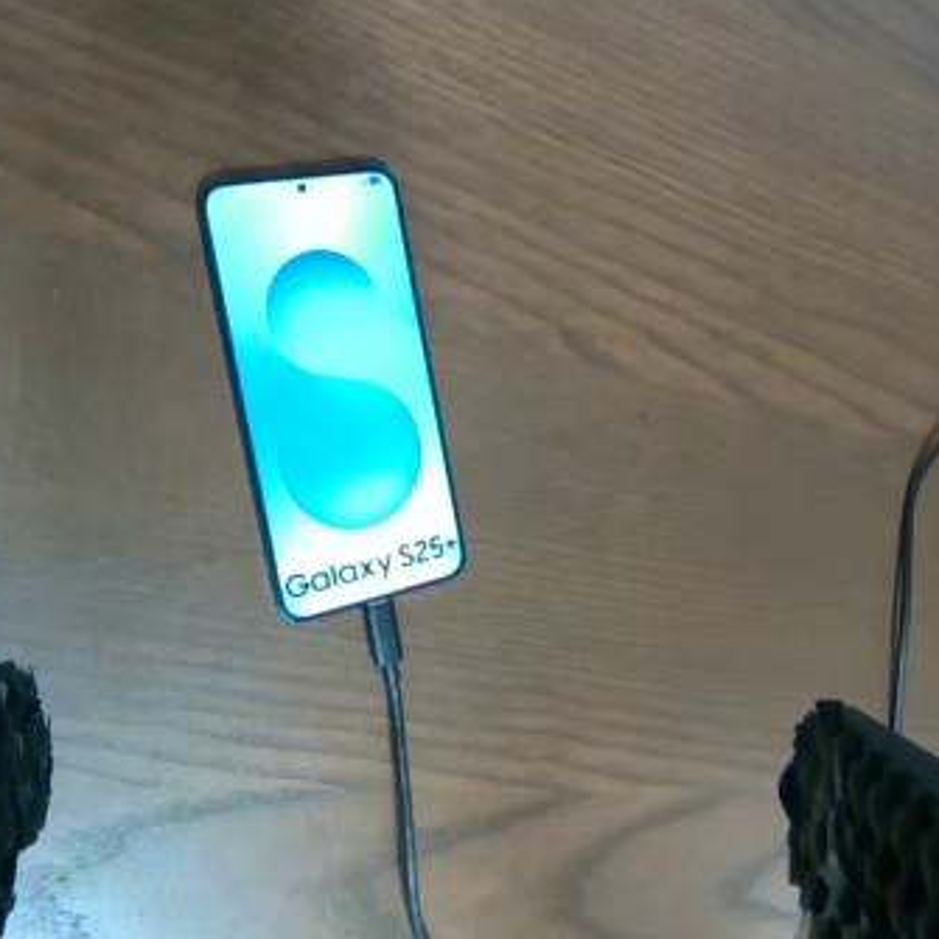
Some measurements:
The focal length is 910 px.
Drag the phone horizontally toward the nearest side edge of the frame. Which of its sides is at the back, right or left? Right.
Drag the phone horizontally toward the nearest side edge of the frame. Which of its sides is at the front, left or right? Left.
